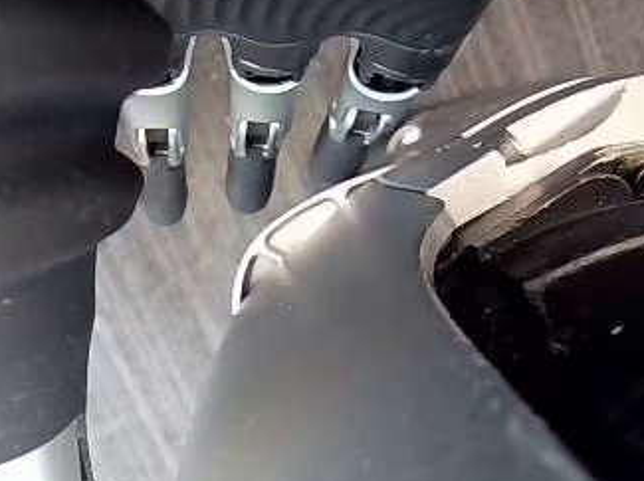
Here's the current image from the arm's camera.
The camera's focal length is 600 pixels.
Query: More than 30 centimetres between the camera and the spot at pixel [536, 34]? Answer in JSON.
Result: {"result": true}
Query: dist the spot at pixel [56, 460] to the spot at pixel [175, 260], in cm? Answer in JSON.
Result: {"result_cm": 55}
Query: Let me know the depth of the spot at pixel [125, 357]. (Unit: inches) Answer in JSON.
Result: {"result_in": 24}
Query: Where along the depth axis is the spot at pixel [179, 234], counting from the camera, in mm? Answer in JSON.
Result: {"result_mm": 590}
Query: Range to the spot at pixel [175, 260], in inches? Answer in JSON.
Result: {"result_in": 23}
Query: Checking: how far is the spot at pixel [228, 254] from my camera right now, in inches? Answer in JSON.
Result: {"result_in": 23}
